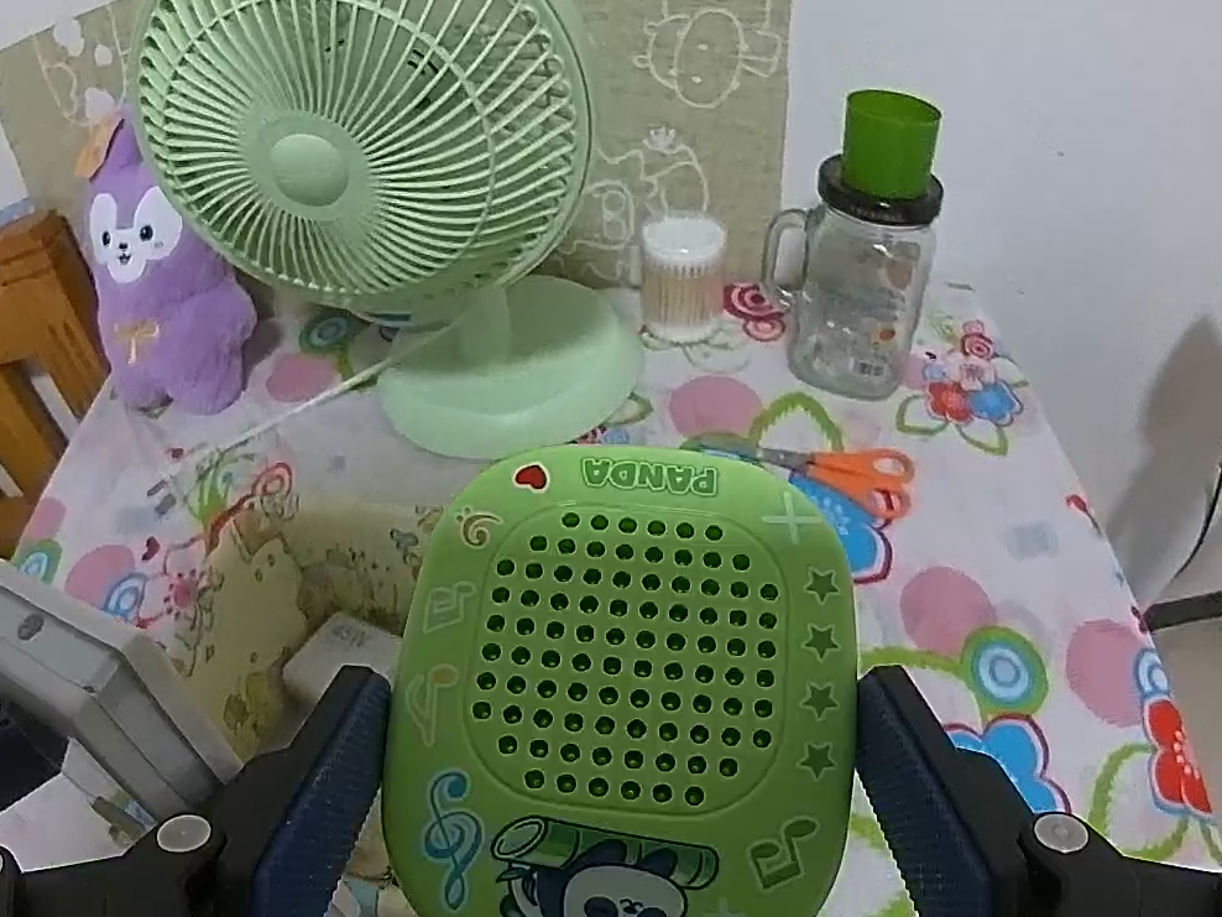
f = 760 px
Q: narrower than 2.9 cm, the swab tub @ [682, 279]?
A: Nope.
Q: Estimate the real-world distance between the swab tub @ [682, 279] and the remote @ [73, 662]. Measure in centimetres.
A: 43.6 cm.
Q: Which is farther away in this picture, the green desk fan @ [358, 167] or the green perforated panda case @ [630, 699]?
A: The green desk fan.
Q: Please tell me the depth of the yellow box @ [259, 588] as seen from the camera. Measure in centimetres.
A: 30.3 cm.
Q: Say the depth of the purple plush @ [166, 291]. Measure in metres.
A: 0.431 m.
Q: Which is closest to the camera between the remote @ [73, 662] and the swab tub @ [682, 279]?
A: The remote.
